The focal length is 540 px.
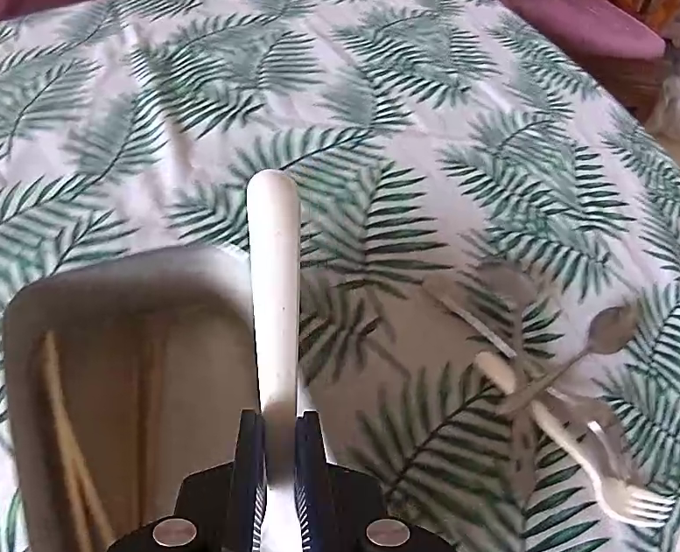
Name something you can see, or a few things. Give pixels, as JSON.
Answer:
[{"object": "white spoon", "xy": [276, 312]}]

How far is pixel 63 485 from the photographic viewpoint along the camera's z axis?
8.19 inches

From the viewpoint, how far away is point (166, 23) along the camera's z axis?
1.582 ft

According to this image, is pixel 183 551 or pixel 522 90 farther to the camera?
pixel 522 90

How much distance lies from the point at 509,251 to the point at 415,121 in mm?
144

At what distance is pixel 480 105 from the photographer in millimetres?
470

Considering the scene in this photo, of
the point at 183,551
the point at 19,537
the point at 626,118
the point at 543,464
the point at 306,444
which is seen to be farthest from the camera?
the point at 626,118

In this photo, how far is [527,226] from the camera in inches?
15.00

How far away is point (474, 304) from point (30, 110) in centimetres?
37.0

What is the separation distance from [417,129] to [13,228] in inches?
12.31

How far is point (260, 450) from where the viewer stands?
105 millimetres

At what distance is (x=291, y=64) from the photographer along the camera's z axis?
0.460 meters

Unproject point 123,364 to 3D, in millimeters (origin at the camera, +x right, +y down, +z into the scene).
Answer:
(-110, 45, 258)

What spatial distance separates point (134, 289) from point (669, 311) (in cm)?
37.2

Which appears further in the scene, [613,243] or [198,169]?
[613,243]

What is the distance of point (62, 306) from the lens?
236 millimetres

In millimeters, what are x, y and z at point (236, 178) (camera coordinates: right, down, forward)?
(-69, -66, 357)

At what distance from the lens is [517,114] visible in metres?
0.476
